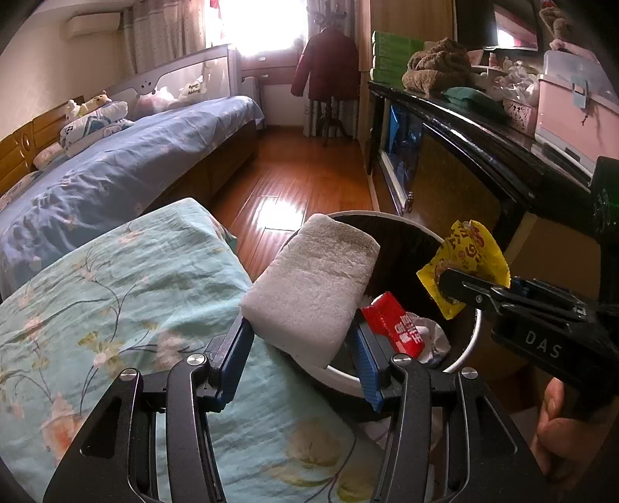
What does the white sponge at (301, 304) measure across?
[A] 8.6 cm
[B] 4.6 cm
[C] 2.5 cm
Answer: B
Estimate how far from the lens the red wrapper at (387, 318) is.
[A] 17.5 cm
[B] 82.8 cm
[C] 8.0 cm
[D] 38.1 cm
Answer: A
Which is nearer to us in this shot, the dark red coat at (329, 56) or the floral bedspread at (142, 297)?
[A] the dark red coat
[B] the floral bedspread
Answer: B
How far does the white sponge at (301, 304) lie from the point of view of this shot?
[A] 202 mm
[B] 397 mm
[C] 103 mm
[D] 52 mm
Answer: C
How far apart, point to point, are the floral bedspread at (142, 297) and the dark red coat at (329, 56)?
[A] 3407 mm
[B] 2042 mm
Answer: B
